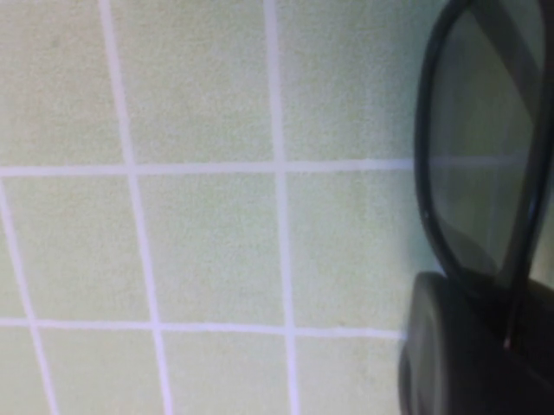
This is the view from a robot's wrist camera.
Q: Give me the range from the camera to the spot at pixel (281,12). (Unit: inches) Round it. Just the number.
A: 5
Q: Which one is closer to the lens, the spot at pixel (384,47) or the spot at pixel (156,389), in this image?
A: spot at pixel (384,47)
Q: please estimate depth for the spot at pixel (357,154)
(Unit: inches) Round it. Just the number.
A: 5
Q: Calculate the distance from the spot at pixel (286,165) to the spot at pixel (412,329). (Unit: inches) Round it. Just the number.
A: 2
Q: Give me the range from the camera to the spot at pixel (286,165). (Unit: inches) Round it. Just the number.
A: 5
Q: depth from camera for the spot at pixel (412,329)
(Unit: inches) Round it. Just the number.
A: 5
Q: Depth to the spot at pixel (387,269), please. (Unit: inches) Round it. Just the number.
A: 6
